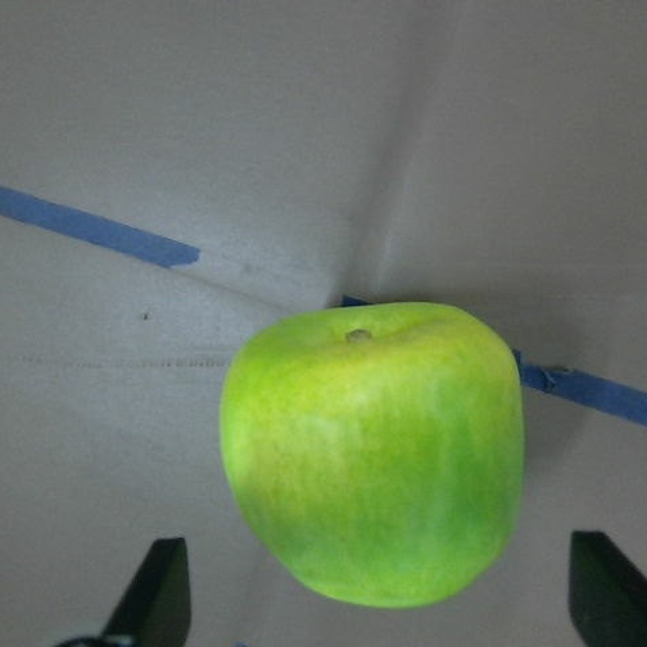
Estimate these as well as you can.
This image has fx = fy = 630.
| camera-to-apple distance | 0.138 m |
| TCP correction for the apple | left: 0.002 m, up: 0.031 m |
